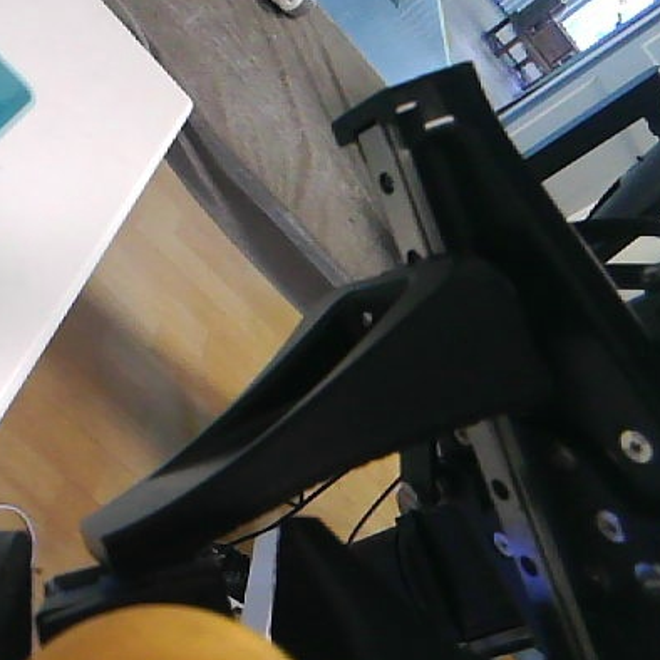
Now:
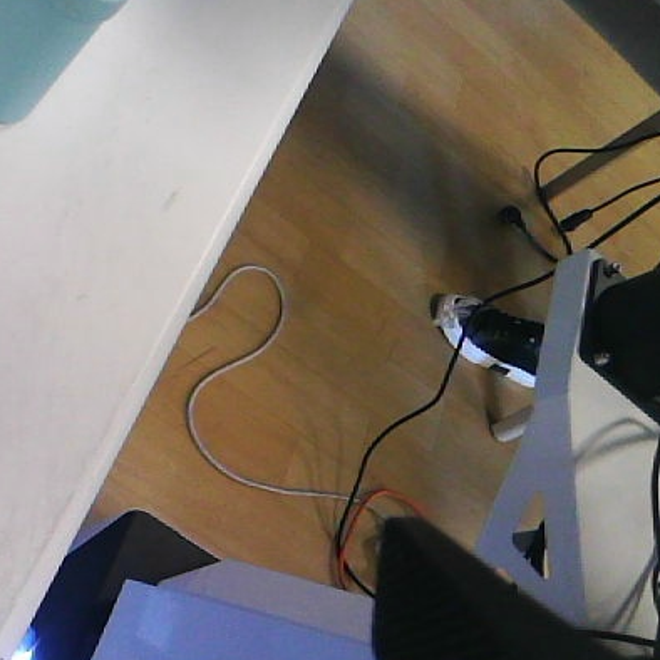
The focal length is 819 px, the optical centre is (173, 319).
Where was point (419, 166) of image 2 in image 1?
[169, 408]
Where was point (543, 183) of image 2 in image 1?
hidden
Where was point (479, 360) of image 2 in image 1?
hidden
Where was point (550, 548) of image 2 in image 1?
out of view
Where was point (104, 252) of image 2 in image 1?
out of view
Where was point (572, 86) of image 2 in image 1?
hidden
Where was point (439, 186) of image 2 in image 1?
[187, 428]
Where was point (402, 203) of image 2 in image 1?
[153, 443]
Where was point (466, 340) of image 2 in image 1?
hidden
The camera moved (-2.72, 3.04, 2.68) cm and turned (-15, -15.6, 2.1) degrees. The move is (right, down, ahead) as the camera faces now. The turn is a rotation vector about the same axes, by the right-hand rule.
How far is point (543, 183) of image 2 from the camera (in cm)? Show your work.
Match in image 1: hidden, so can't triangulate
Depth by eye ≈ 172.6 cm
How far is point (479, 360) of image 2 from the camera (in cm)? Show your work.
Match in image 1: hidden, so can't triangulate
Depth by eye ≈ 146.1 cm
